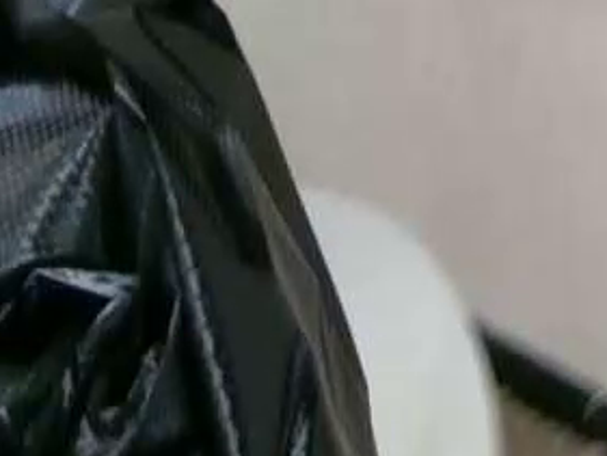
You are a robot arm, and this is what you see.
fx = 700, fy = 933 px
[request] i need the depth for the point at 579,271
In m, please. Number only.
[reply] 0.540
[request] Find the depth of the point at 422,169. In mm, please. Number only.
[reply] 594
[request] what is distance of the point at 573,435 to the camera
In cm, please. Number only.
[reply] 62.3
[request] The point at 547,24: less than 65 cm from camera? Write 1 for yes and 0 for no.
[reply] 1
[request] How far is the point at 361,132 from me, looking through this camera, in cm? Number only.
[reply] 61.8
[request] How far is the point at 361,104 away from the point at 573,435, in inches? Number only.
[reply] 11.8
